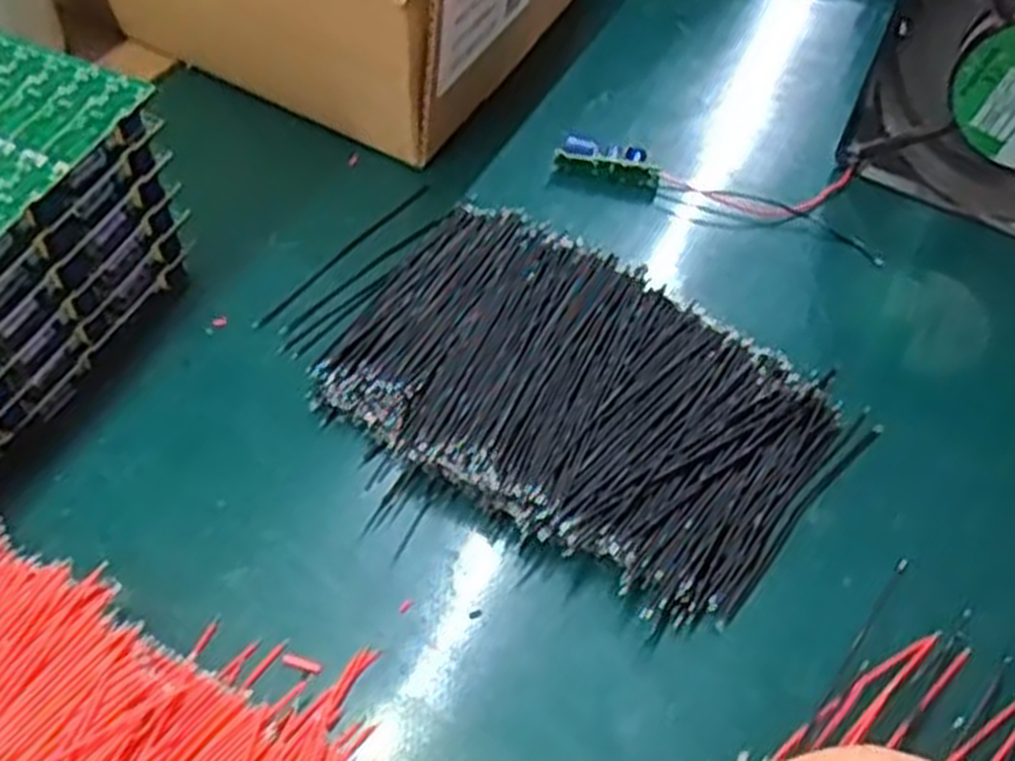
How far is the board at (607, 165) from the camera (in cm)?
41.2
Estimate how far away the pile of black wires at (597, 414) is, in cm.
33.3
